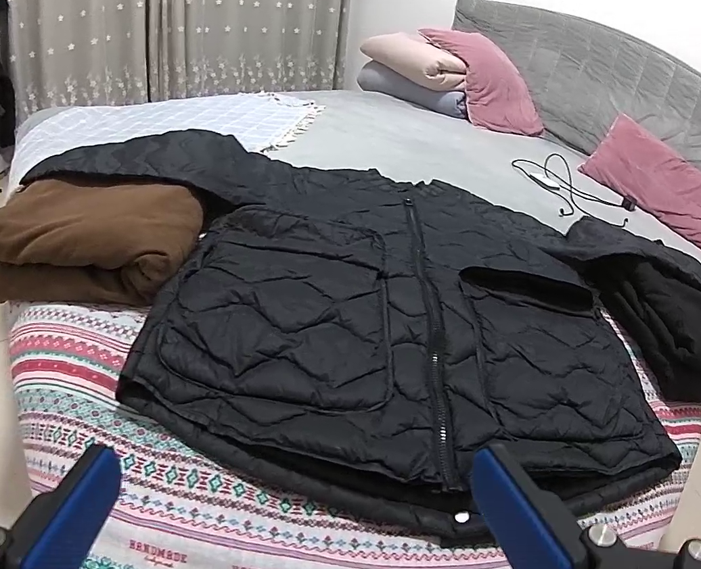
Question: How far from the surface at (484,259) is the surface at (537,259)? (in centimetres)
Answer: 9

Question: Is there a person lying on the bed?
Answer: No, nobody is lying on the bed.

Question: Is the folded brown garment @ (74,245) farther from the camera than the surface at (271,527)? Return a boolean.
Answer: true

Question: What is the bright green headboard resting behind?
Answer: The headboard is grey, not bright green, and it stands behind the bed and pillows.

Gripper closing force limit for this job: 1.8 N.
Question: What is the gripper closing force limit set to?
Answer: 1.8 N

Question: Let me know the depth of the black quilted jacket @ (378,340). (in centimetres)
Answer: 38

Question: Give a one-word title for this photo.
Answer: Bedroom

